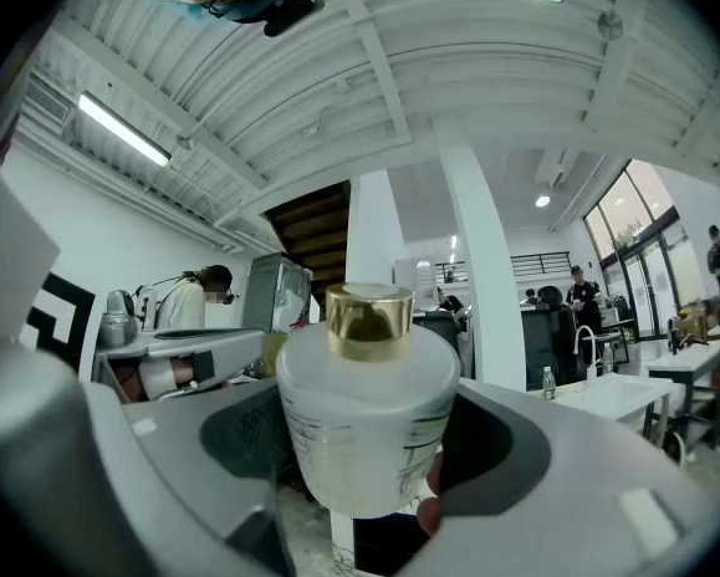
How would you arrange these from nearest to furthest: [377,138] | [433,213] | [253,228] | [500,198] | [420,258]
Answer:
[377,138] → [420,258] → [253,228] → [500,198] → [433,213]

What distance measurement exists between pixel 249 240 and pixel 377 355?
3.398 m

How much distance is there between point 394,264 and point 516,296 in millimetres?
1830

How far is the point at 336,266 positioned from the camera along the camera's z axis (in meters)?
2.868

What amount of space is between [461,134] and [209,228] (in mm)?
3419

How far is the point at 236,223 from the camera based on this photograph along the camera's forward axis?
101.10 inches

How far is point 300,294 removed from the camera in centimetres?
210.9

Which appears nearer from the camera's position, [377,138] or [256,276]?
[377,138]

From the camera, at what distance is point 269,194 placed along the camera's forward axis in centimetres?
193.4

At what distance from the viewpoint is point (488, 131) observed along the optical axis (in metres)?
1.079

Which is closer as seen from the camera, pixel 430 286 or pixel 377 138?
pixel 377 138

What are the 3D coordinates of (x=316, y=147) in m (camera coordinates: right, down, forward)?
(-0.449, -1.402, 1.609)

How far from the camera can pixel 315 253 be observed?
9.141 ft

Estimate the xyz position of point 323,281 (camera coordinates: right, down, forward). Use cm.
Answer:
(-59.1, -11.2, 306.9)

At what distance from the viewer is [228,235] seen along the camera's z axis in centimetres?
268.3

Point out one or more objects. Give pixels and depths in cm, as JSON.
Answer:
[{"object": "gold cap", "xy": [368, 321], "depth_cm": 5.5}]

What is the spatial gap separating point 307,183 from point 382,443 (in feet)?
7.079

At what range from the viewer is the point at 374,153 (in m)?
1.442
